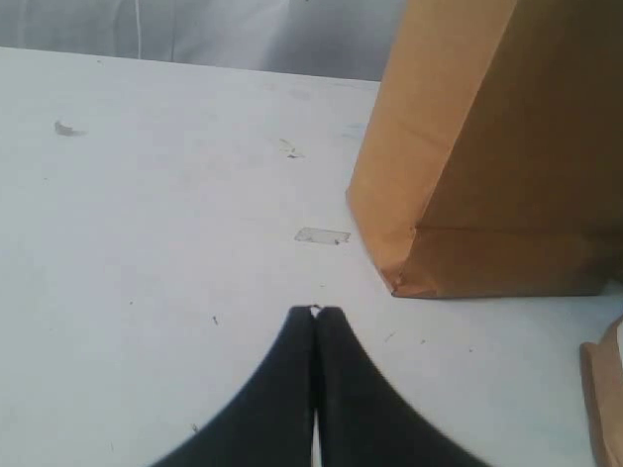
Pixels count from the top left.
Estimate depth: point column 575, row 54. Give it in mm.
The camera is 277 millimeters from point column 575, row 54.
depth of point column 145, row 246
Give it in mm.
Roughly 367 millimeters from the viewpoint.
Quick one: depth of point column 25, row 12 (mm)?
It's roughly 676 millimeters from the lens.
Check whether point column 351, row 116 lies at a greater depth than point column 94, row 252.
yes
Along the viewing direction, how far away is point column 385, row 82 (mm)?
Depth: 371 millimeters.
